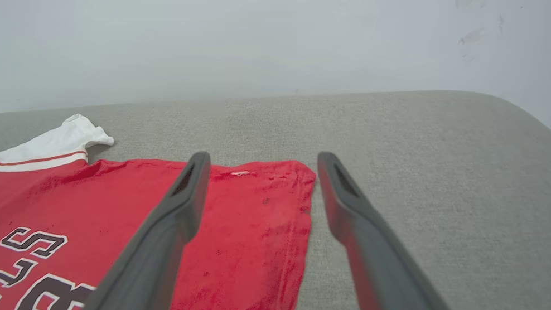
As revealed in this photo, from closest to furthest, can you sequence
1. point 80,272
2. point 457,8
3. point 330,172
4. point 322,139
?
point 330,172 → point 80,272 → point 322,139 → point 457,8

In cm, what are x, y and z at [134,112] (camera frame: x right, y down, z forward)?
(-23.3, -7.1, 43.0)

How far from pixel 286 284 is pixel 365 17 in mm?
509

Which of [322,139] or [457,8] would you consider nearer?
[322,139]

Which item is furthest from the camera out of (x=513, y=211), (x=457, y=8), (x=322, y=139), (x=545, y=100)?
(x=545, y=100)

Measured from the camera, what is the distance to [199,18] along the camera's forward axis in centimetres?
53.1

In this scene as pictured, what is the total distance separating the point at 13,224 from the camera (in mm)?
251

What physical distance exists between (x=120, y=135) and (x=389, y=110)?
37.7 cm

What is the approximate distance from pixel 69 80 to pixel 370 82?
72.7 centimetres

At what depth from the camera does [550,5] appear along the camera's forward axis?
488 mm

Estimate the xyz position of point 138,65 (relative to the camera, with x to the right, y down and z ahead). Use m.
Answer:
(-0.319, -0.209, 0.603)

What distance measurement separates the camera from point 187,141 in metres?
0.341

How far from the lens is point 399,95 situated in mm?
424

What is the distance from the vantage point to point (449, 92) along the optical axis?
433mm

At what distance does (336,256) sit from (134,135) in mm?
302

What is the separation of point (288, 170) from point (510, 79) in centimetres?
60.5

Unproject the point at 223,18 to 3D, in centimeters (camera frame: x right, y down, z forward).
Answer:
(-10.5, -27.8, 53.1)

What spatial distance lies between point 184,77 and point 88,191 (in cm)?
40.5

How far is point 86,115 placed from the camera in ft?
1.431

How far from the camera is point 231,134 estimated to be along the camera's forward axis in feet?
1.149

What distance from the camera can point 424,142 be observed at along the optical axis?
12.55 inches

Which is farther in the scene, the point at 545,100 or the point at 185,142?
the point at 545,100
